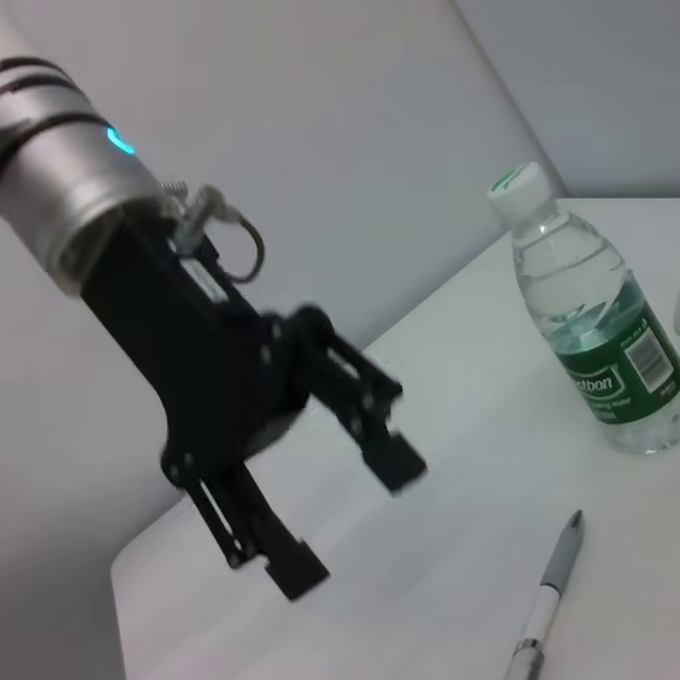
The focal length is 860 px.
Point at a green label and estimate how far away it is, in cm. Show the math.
Position in the image: (614, 380)
Edges: (584, 397), (671, 345)
Apparent size = √((671 - 584)² + (397 - 345)²) = 101 px
Actual size ≈ 5.5 cm
Distance from the camera = focal length × actual size / apparent size = 860 × 5.5 / 101 = 46.8 cm
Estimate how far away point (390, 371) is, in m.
0.820
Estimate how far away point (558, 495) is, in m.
0.515
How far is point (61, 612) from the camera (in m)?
0.828
